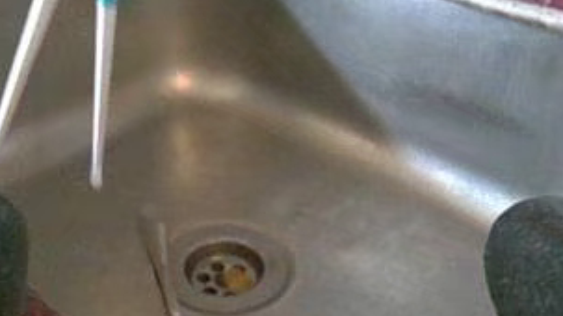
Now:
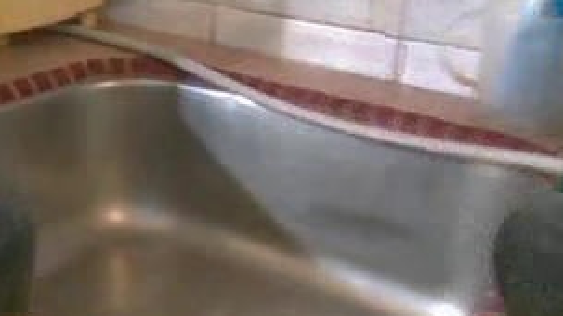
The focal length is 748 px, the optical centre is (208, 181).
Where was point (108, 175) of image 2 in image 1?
[174, 34]
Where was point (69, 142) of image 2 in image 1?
out of view
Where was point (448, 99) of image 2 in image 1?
out of view
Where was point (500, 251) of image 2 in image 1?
on the gripper
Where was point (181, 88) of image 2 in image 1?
out of view
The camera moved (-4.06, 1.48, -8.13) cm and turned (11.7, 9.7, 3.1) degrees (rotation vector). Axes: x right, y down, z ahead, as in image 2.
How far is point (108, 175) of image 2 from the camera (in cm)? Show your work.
Same point in image 1: (174, 34)
Lens distortion: small
Corrected for the turn = (174, 34) rotated by (-11.7, -9.7, -3.1) degrees = (42, 193)
Parallax in x = 42 − 108 = -66 px
Pixels from centre = 42 − 208 = -166 px
Depth = (focal length × move right − pixels from centre × move ahead) / parallax = (748 × (-4.06) − (-166) × (-8.13)) / (-66) = (-3036.88 − 1349.58) / (-66) = -4386.46 / (-66) = 66.5 cm
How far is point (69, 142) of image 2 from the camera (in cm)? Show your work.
Same point in image 1: out of view, so can't triangulate
Estimated depth ≈ 63.7 cm
